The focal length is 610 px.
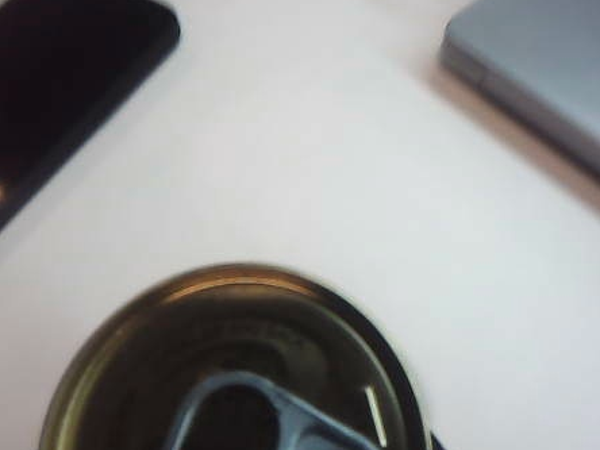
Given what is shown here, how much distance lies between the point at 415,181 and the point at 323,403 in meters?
0.16

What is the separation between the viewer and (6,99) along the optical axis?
0.26m

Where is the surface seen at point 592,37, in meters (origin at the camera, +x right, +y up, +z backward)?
(0.117, 0.075, -0.243)

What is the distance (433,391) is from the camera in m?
0.20

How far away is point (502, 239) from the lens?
8.83 inches

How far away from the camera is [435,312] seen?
0.697 feet

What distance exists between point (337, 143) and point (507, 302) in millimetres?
90

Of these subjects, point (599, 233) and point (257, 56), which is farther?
point (257, 56)

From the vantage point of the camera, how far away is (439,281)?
0.715 feet

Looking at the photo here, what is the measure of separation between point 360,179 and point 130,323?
156mm

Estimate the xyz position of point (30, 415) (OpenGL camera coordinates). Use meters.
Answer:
(-0.088, -0.062, -0.206)

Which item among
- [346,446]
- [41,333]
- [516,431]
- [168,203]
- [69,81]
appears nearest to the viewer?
[346,446]

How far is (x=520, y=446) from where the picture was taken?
0.19 metres

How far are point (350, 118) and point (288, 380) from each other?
179mm

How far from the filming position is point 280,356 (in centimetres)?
9.4

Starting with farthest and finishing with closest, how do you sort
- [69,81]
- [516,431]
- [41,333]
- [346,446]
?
[69,81], [41,333], [516,431], [346,446]

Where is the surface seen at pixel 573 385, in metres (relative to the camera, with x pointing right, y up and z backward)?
(0.087, -0.051, -0.198)

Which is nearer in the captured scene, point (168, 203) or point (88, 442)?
point (88, 442)

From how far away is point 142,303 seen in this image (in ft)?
0.32

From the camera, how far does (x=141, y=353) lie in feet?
0.32

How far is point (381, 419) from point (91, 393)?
1.70 inches

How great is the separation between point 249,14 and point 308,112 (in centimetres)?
6.8

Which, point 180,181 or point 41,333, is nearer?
point 41,333
